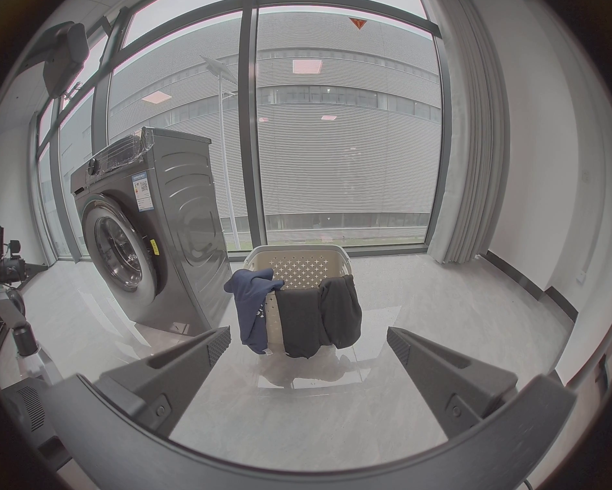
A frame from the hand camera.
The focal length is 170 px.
Question: In terms of distance from the camera, by what margin does the spot at (361, 144) exceed the spot at (305, 391)? Tell me briefly.
Answer: By about 56.3cm.

Question: how far away is the spot at (370, 199) from the spot at (361, 144)
Tell me briefly.
Answer: Best guess: 40.3cm.

Question: Which lies at the greater depth: the spot at (332, 139) or the spot at (341, 320)? Tell me briefly.
Answer: The spot at (332, 139), it's more distant.

Question: distance from camera to the spot at (244, 359)? Tell me briefly.
Answer: Roughly 57.8cm from the viewpoint.

Question: The spot at (228, 168) vs the spot at (370, 199): is the first one nearer the camera? True or false?
Answer: true

Question: How far do you reckon the spot at (332, 139) is from the spot at (305, 391)? Tell me briefly.
Answer: Around 134.5cm.

